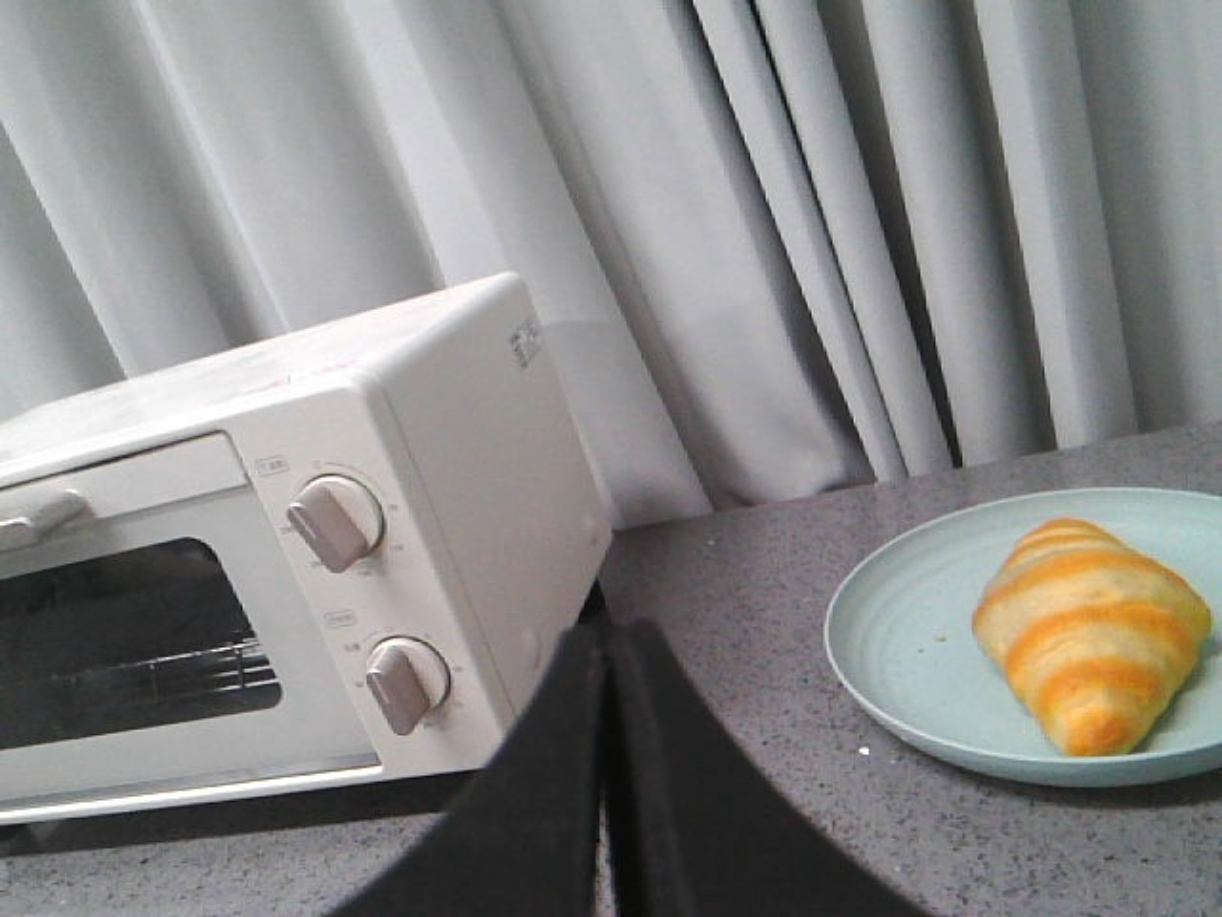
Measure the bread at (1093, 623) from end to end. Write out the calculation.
True size: about 7.5 cm
Edges: (1030, 710), (1144, 554)
Size in the image = sqrt((1144 - 1030)^2 + (710 - 554)^2) = 193 px
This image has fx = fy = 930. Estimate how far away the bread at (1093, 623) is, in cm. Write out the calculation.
Depth = focal length * true size / size in the image = 930 * 7.5 / 193 = 36.1 cm
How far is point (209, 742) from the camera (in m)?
0.445
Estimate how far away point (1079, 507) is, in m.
0.471
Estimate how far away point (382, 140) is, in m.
0.636
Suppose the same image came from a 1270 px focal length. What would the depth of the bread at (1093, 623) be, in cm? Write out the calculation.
Depth = focal length * true size / size in the image = 1270 * 7.5 / 193 = 49.4 cm
